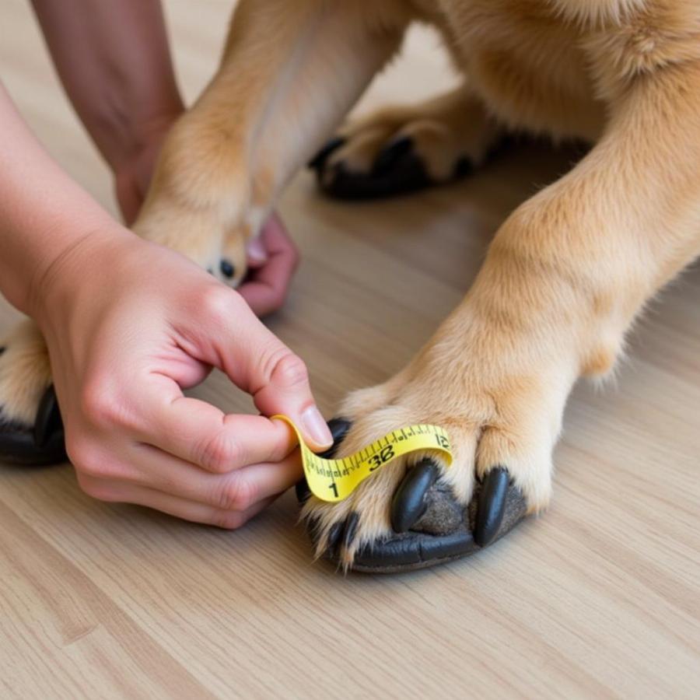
lens-to-measuring tape at (365, 459) distance (centimetres):
56
